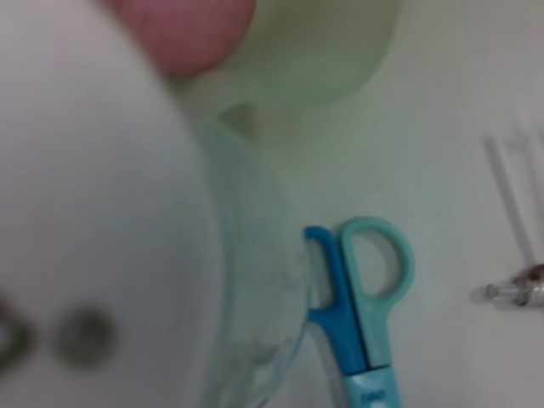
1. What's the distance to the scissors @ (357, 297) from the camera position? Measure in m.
0.188 metres
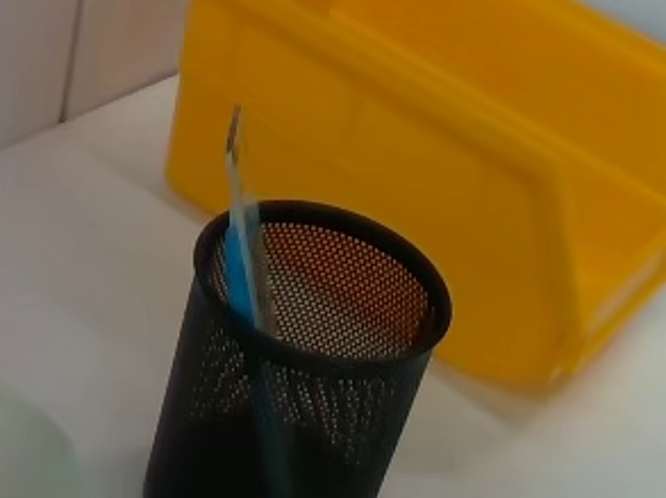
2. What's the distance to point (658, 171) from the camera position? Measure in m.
0.622 metres
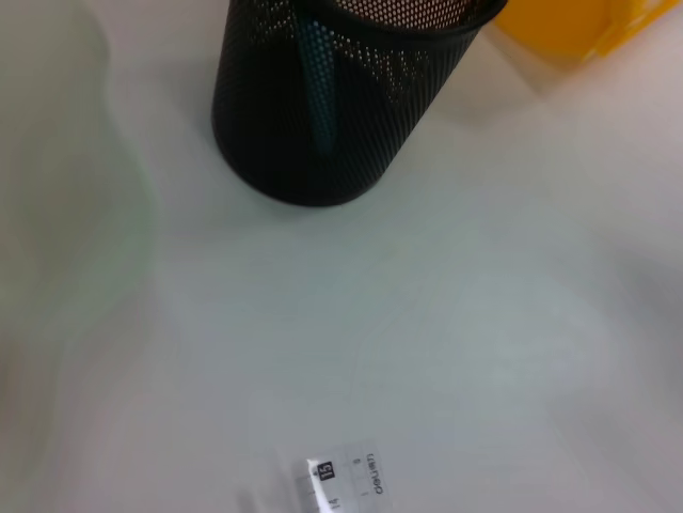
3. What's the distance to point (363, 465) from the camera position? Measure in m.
0.230 metres
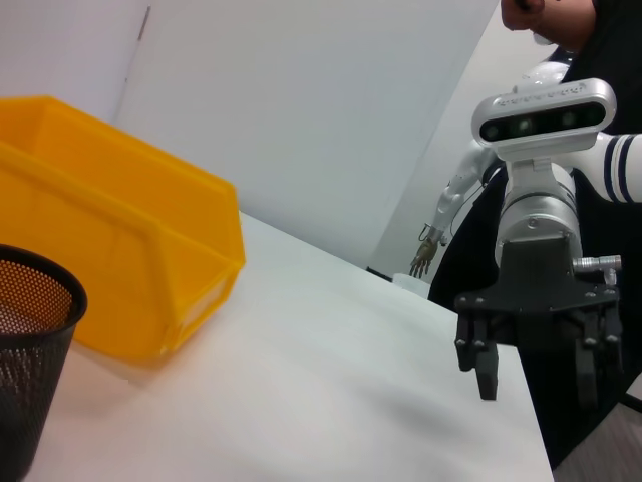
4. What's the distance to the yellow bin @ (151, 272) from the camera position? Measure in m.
0.396 metres
